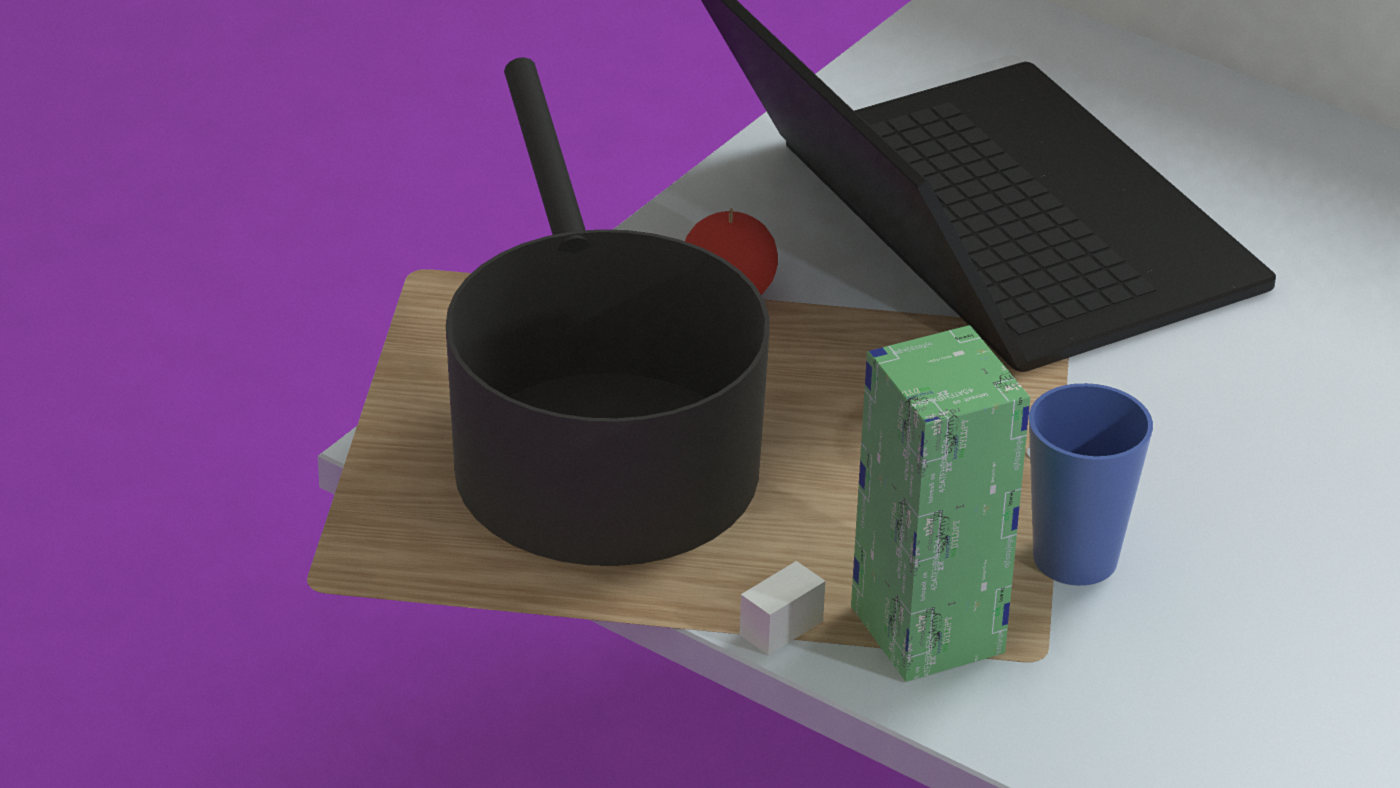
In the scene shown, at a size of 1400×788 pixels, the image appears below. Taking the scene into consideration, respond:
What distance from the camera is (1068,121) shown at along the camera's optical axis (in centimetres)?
254.4

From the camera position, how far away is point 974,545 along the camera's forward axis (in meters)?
2.034

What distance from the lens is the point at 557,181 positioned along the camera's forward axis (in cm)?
227.0

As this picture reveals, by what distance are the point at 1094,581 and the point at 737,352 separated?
0.899ft

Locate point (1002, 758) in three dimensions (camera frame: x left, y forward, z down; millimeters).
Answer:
(-175, 2028, 211)

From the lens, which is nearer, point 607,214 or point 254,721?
point 254,721

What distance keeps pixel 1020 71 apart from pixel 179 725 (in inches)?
37.32

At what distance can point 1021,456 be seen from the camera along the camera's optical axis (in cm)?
200.7

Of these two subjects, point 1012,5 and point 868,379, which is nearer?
point 868,379

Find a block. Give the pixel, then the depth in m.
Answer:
(782, 607), 2.081 m

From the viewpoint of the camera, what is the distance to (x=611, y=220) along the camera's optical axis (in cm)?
361.4

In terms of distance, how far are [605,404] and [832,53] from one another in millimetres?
1660

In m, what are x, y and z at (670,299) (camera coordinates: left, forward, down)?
(0.019, 2.261, -0.061)

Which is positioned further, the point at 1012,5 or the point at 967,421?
the point at 1012,5

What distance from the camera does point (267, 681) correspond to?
304.5cm

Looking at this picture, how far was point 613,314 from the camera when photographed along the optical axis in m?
2.278

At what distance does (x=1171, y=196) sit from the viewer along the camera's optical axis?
2.470m

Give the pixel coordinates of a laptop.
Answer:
(1010,199)

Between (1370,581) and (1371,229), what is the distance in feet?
1.266
